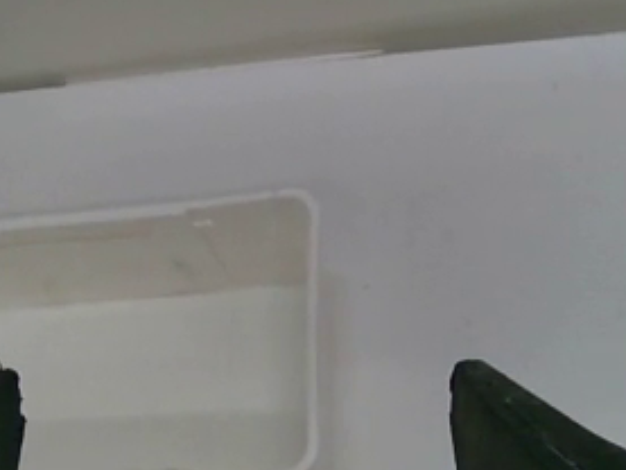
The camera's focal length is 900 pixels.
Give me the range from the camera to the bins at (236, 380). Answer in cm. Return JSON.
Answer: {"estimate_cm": 49.4}
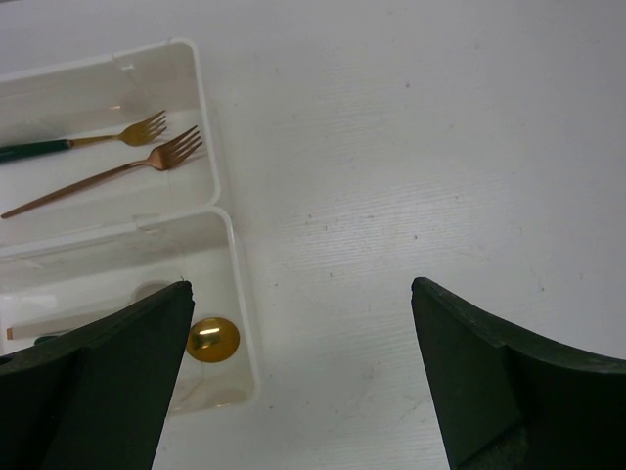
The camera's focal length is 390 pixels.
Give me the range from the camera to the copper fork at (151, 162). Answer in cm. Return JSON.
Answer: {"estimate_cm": 37.6}
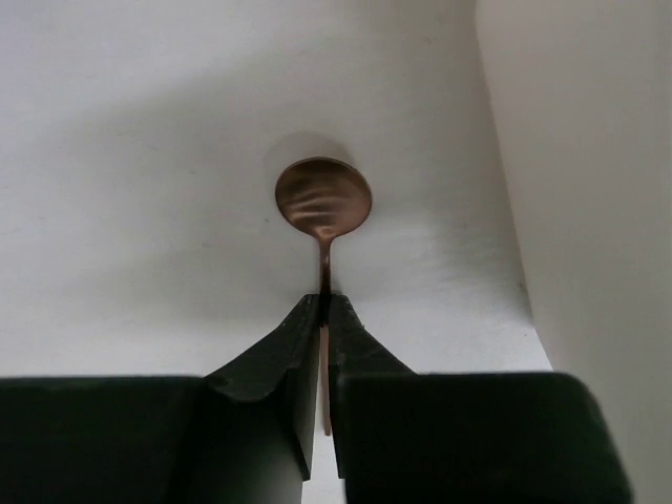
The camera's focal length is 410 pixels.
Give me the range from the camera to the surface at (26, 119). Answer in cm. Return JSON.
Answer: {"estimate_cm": 12.3}
